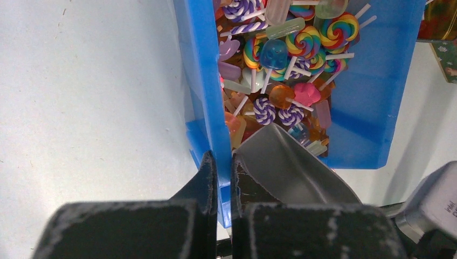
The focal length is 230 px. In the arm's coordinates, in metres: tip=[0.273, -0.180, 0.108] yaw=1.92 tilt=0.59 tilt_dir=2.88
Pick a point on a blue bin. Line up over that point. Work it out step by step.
Blue bin: pixel (367, 94)
Going straight down, the gripper lands at: (191, 109)
Offset right in the image ≈ 0.134 m
Offset up in the image ≈ 0.025 m
Image right, in the arm's axes = (cos(yaw), sin(yaw)) = (cos(1.92), sin(1.92)) = (-0.342, 0.940)
Image up, in the arm's axes = (-sin(yaw), cos(yaw)) = (-0.940, -0.342)
Move = offset right × image right + offset up × image up = 0.134 × (-0.342, 0.940) + 0.025 × (-0.940, -0.342) = (-0.069, 0.117) m
Target = tip + move = (0.273, -0.180) + (-0.069, 0.117) = (0.204, -0.063) m
Length of the move = √((-0.069)² + 0.117²) = 0.136 m
Already lined up (within 0.02 m)? 0.136 ≥ 0.02, so no
